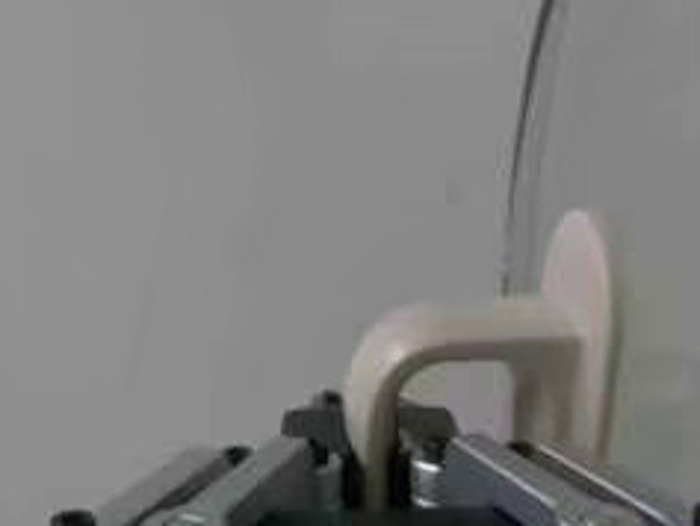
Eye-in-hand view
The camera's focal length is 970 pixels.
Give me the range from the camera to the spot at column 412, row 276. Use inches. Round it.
22 in
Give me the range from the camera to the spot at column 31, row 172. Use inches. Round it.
22 in
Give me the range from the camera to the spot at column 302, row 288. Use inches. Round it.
22 in
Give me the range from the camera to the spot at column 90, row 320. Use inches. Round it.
23 in
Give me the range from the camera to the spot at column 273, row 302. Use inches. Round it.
23 in
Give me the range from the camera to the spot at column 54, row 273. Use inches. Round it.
23 in
